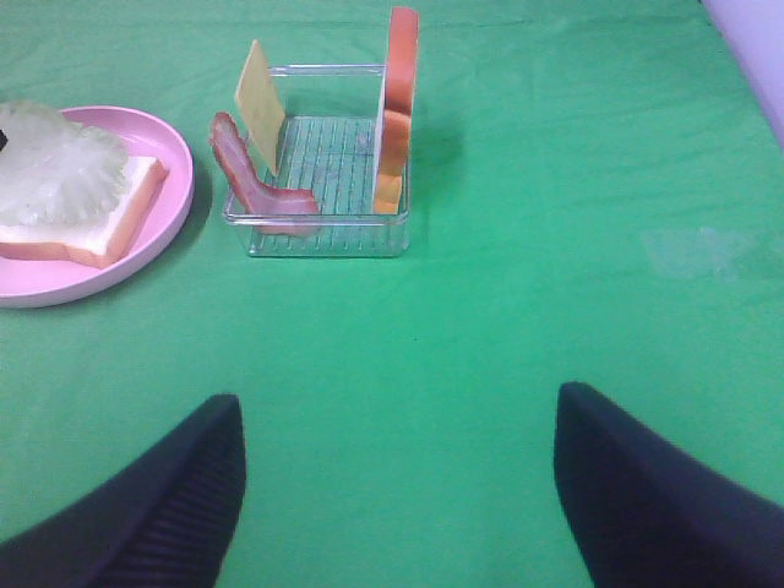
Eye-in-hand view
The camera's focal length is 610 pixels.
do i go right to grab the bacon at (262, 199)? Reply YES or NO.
NO
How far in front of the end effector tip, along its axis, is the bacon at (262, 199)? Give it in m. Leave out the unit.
0.362
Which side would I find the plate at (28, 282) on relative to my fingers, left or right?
left
